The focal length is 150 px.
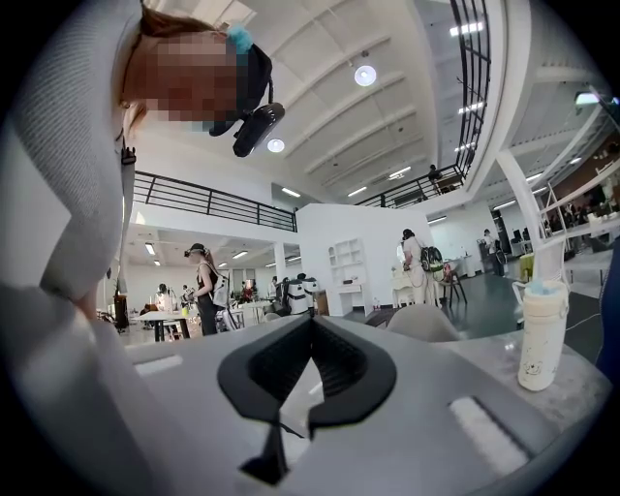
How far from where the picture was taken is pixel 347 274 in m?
3.777

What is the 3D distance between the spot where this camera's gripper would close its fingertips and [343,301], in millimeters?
3690

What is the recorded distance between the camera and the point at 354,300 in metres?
3.701

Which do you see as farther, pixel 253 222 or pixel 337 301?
pixel 253 222

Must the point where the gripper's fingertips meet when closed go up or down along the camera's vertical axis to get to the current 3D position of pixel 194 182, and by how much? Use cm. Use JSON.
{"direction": "up", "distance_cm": 167.0}

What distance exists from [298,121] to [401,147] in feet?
15.506

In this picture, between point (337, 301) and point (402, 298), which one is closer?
point (402, 298)

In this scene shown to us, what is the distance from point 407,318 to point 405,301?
2.290m

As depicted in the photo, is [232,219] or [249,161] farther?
[249,161]

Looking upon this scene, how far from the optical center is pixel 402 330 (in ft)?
2.026

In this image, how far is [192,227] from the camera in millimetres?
2814

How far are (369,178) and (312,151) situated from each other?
368.4cm

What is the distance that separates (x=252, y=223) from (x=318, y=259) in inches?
89.79

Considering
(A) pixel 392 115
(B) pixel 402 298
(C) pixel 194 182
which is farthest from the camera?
(A) pixel 392 115

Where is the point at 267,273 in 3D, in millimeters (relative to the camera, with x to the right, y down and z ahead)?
(-2738, 1839, 8457)

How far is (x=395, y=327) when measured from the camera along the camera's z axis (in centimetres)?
64.9

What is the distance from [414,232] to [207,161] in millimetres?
5935

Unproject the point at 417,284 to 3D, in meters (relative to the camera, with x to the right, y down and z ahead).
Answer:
(1.856, 0.740, 2.248)

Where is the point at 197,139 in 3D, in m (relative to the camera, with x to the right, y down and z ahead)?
(-3.603, -3.201, 3.235)

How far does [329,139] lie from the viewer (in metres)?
5.246

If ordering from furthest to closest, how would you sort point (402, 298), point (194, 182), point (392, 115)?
point (392, 115) → point (194, 182) → point (402, 298)

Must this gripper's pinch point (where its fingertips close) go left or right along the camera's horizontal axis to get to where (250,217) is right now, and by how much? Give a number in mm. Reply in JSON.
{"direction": "left", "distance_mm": 1909}

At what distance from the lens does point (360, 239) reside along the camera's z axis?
3.701 m

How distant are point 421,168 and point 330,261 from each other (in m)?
7.331

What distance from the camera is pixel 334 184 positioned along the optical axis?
787.9 centimetres

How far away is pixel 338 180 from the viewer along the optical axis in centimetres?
749.1

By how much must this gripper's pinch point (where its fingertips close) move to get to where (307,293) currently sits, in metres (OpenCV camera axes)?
(-0.155, 1.337, 3.826)
